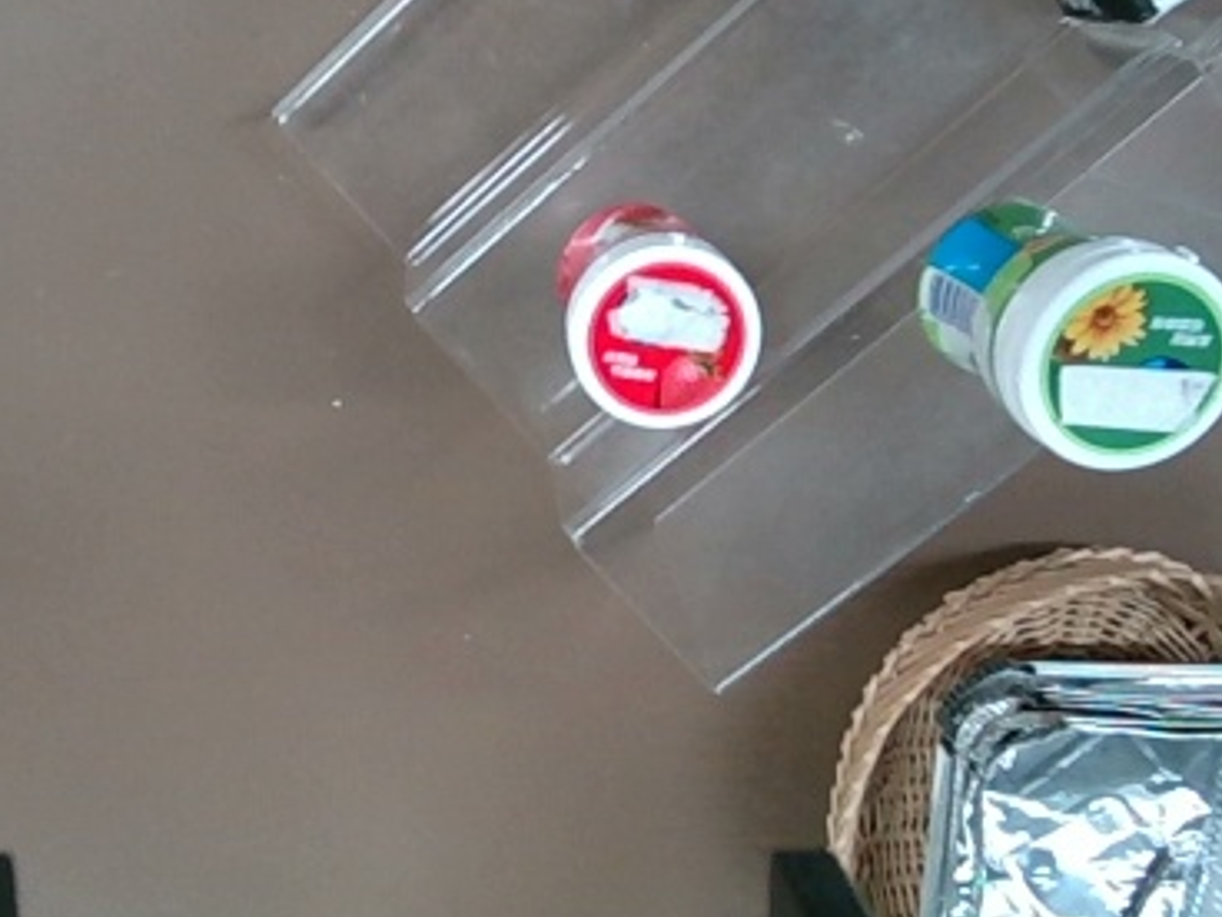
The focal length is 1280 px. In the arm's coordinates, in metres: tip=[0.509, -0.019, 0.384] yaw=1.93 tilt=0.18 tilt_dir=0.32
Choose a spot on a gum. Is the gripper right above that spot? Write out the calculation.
Gum: pixel (1100, 340)
Going straight down, the gripper lands at: (461, 283)
Gap right in the picture ≈ 0.155 m
Gap up in the picture ≈ 0.021 m (as if seen from straight overhead; perspective puts the point's pixel below the landing spot)
Picture right, in the arm's axes = (cos(yaw), sin(yaw)) = (cos(1.93), sin(1.93)) = (-0.352, 0.936)
Picture up, in the arm's axes = (-sin(yaw), cos(yaw)) = (-0.936, -0.352)
Move = gap right · picture right + gap up · picture up = 0.155 · (-0.352, 0.936) + 0.021 · (-0.936, -0.352) = (-0.074, 0.138) m
Goal = tip + move = (0.509, -0.019) + (-0.074, 0.138) = (0.435, 0.119) m
Distance to move = √((-0.074)² + 0.138²) = 0.157 m
Lined up (within 0.02 m)? 0.157 ≥ 0.02, so no
